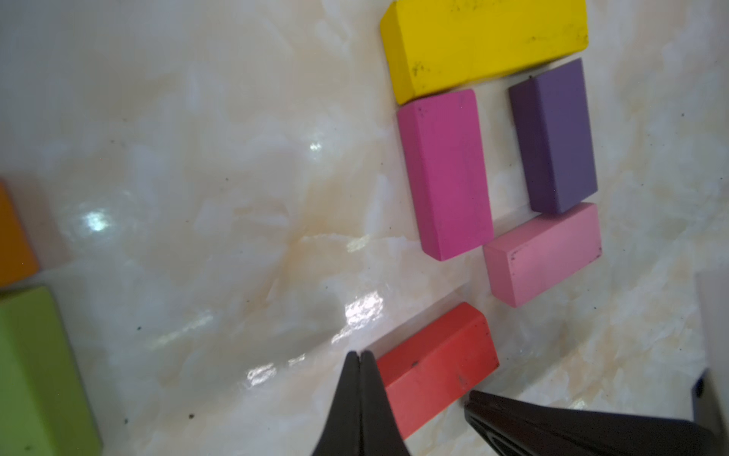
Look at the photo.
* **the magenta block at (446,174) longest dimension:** 5.9 cm
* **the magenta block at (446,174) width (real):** 3.1 cm
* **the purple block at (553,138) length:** 6.0 cm
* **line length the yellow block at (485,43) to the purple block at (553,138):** 5.1 cm
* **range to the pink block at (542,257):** 12.1 cm
